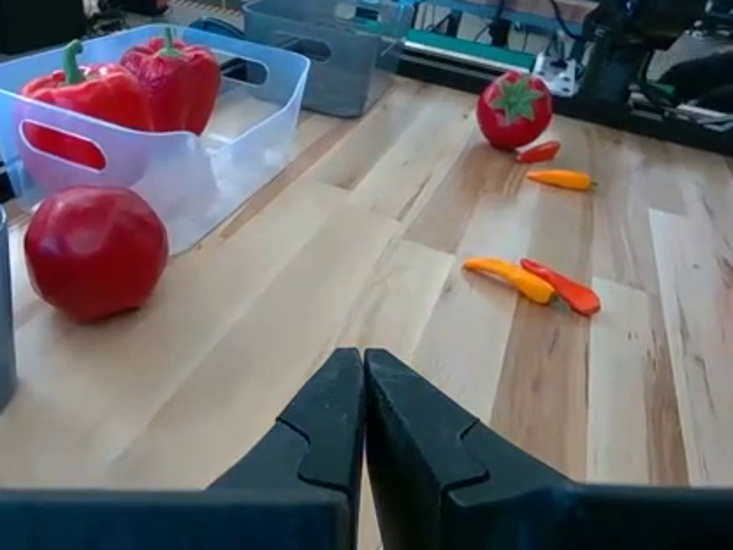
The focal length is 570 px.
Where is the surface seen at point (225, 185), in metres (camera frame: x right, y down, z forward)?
(-0.088, -0.056, 0.350)

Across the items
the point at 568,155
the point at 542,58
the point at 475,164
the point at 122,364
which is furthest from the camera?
the point at 542,58

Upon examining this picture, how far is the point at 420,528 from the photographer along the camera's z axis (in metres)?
0.07

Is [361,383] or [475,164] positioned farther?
[475,164]

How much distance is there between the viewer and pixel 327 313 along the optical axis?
1.013 ft

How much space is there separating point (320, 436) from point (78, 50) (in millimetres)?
336

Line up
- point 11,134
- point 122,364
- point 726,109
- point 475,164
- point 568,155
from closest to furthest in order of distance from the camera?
point 122,364, point 11,134, point 475,164, point 568,155, point 726,109

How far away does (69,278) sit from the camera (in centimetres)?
24.3

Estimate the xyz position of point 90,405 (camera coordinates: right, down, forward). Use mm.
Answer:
(-117, 55, 230)

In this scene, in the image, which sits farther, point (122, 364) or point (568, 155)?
point (568, 155)

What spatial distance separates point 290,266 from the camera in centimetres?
34.1

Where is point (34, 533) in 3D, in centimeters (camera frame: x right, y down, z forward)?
(-2.0, 1.6, 3.3)

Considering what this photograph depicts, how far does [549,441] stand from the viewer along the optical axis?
263 mm

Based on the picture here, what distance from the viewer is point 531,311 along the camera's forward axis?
13.58 inches

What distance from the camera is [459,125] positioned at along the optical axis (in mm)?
597

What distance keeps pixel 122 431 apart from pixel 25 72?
0.777ft

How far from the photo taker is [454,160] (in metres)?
0.52

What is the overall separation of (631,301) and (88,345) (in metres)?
0.32

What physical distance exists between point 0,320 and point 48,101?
5.96 inches

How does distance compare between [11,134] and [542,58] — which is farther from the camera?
[542,58]

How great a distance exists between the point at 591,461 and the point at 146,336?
8.37 inches

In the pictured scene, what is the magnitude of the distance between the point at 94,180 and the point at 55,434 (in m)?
0.14

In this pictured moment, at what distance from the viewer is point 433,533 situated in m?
0.06
